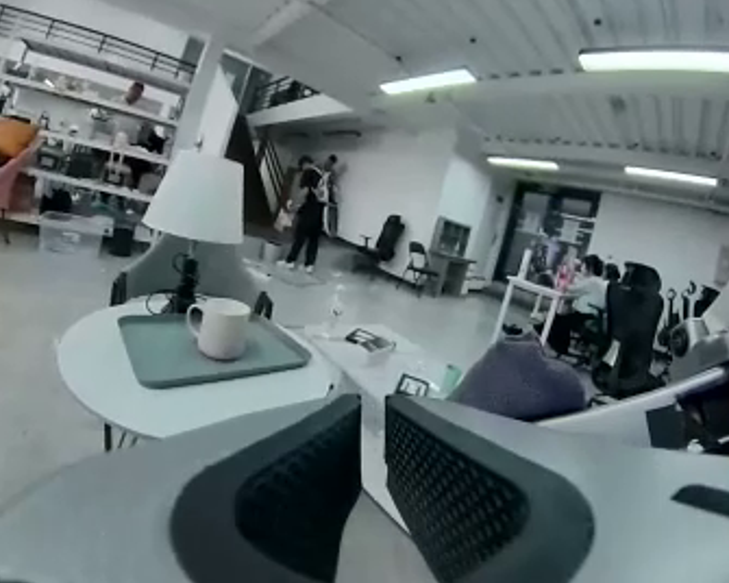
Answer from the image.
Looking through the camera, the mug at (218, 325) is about 0.54 m away.
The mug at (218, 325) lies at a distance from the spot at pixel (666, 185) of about 5.69 m.
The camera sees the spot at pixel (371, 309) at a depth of 3.50 m.
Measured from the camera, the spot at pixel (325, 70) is 3.64 m away.
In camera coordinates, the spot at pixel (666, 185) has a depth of 3.56 m.
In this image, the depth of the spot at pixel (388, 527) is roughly 1.03 m.
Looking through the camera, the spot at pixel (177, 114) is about 3.04 m away.
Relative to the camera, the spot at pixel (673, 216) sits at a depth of 3.67 m.
